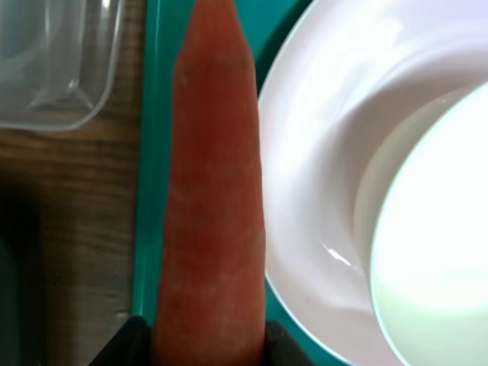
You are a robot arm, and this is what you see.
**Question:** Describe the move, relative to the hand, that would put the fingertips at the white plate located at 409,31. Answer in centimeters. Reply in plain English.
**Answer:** Seen from the gripper's frame, the fingertips reach the white plate located at 409,31 by moving 7.7 cm to the right, 6.0 cm up and 9.1 cm forward.

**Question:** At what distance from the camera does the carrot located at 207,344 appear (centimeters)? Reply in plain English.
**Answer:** The carrot located at 207,344 has a depth from the camera of 7.2 cm.

